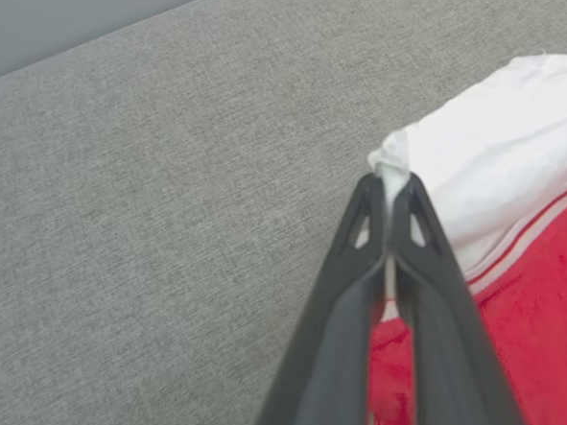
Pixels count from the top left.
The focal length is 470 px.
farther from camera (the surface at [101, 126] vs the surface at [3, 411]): the surface at [101, 126]
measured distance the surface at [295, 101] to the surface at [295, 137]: 2.0 centimeters
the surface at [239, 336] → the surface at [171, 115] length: 10.6 centimeters
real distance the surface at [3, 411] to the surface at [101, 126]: 11.7 centimeters
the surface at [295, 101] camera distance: 22.0 centimeters
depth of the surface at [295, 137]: 21.3 centimeters
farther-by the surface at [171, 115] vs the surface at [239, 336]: 4.1 centimeters
